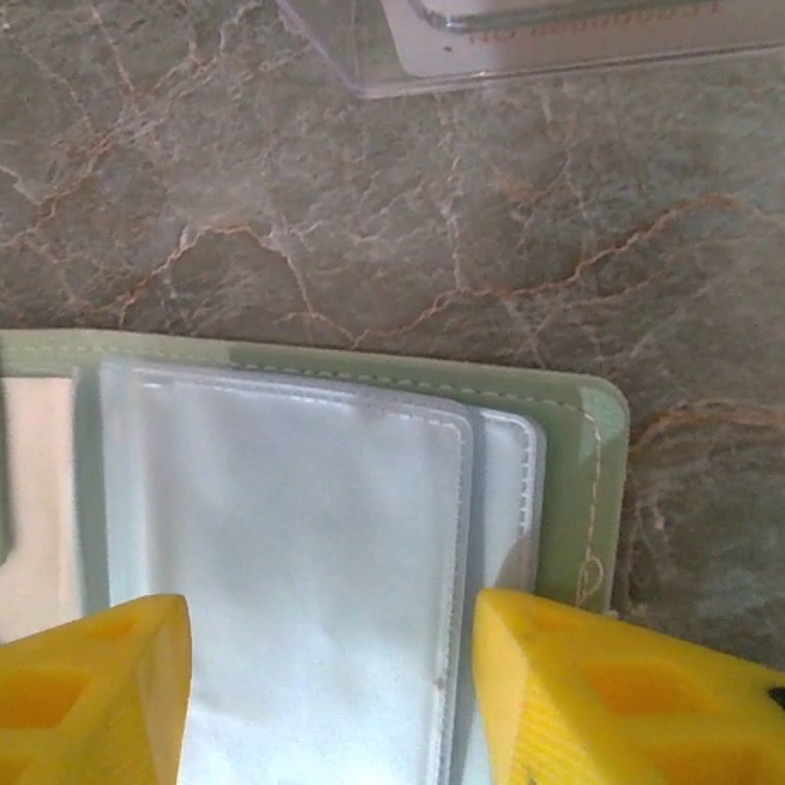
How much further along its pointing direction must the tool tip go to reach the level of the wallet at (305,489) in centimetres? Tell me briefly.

Roughly 1.4 cm.

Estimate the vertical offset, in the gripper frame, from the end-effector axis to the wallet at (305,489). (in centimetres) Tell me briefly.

Around 1.2 cm up, I think.

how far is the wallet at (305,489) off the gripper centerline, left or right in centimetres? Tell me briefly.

Approximately 0.3 cm to the left.

